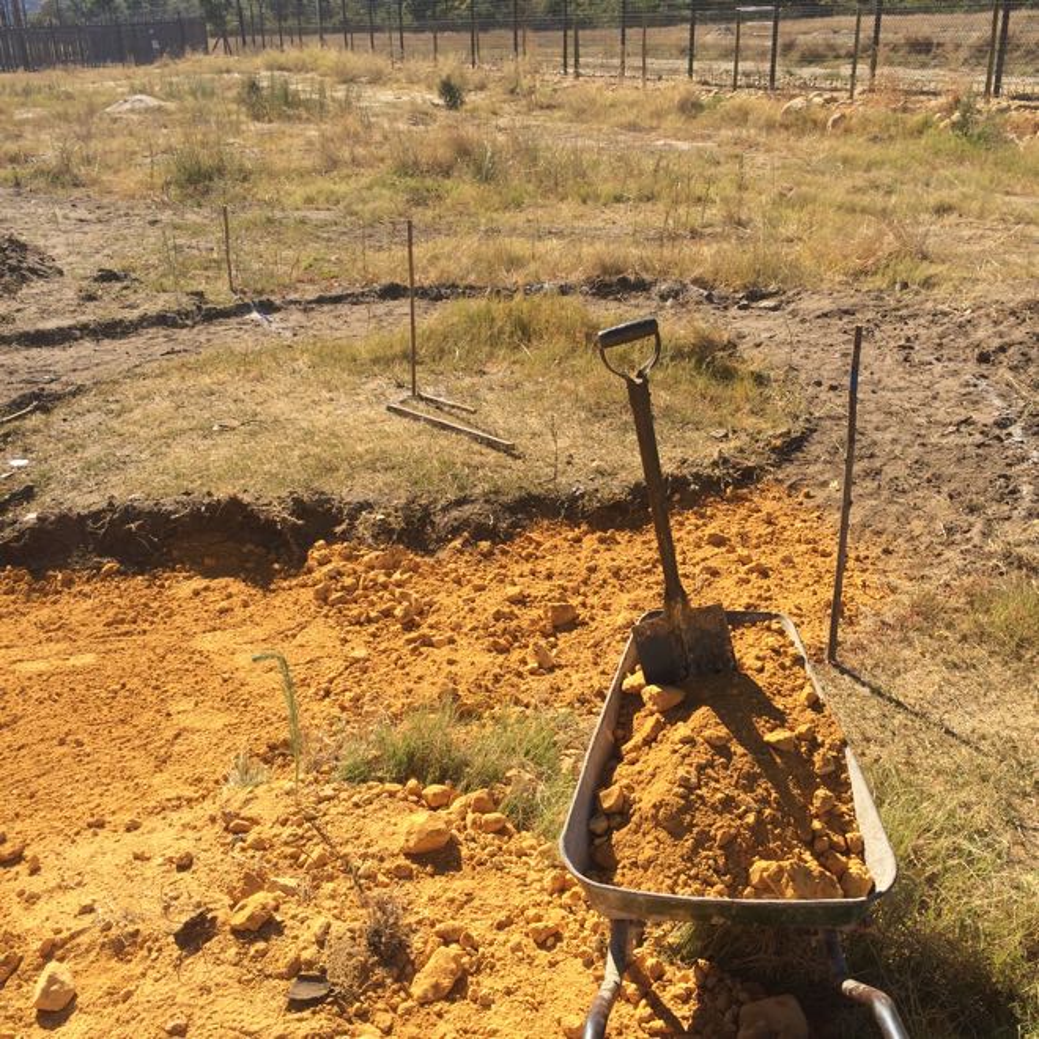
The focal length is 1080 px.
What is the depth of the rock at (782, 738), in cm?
298.6
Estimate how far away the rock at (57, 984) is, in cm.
297.9
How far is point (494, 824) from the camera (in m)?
3.58
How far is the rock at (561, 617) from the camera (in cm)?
494.1
